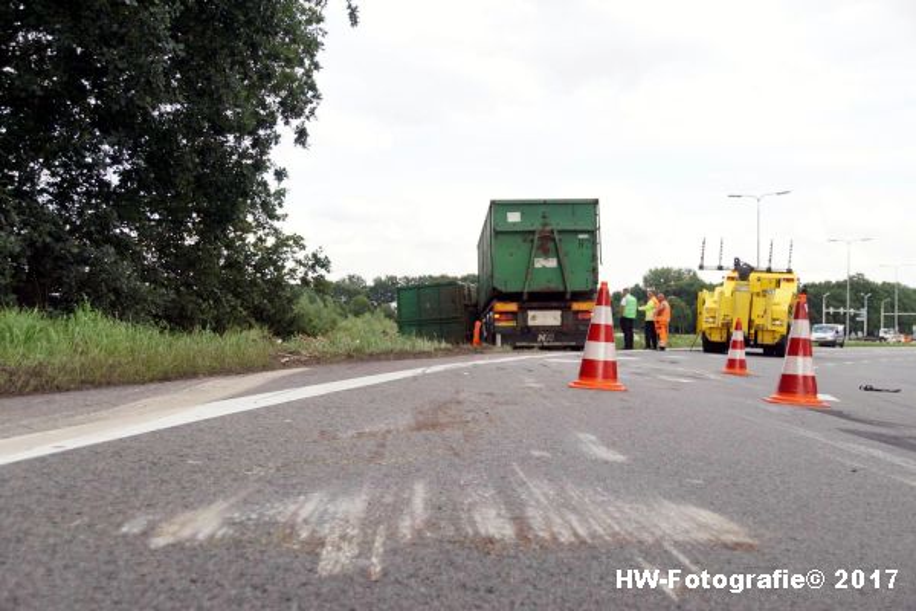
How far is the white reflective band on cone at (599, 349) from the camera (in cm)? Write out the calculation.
Edges: (583, 350), (616, 351)
True span ≈ 31.3 cm
Apparent span = sqrt((616 - 583)^2 + (351 - 350)^2) = 33 px
Focal length ≈ 760 px
Distance from the camera = focal length * true span / apparent span = 760 * 31.3 / 33 = 720.8 cm
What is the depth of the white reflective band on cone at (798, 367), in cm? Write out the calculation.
Edges: (783, 365), (814, 368)
True span ≈ 30.5 cm
Apparent span = sqrt((814 - 783)^2 + (368 - 365)^2) = 31 px
Distance from the camera = focal length * true span / apparent span = 760 * 30.5 / 31 = 747.7 cm
